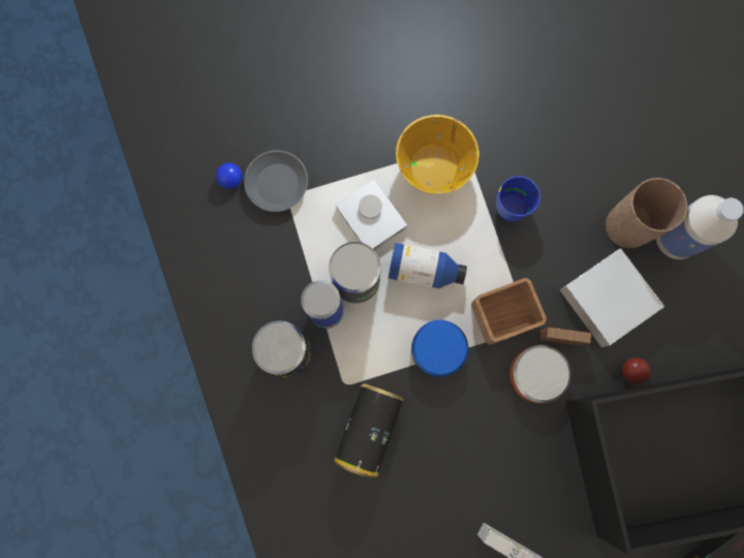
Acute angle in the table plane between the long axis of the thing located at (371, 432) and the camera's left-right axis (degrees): 70
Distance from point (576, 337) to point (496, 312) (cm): 12.4
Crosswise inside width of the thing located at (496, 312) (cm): 6.4
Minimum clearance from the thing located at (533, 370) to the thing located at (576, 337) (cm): 1.1
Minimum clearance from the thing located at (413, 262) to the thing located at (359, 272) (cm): 1.2
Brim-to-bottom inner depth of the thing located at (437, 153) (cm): 6.1
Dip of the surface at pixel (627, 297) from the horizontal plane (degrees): 0
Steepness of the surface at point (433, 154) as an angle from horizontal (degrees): 0
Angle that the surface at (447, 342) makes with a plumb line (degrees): 90
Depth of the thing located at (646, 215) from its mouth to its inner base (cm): 11.3
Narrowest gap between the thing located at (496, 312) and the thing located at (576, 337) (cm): 0.8
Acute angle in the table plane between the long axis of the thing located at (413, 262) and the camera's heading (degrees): 78
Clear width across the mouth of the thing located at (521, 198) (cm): 6.0
